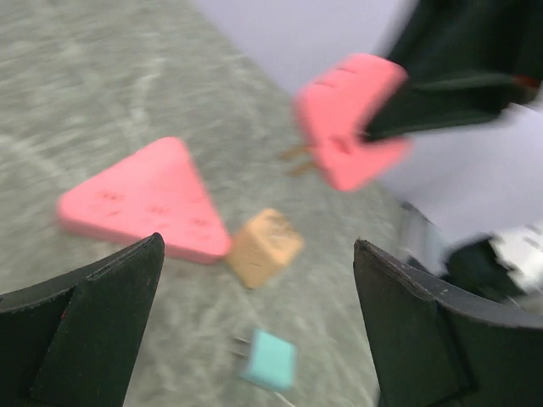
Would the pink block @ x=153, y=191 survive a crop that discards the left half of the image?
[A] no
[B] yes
A
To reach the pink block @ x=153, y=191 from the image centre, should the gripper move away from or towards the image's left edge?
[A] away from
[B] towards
B
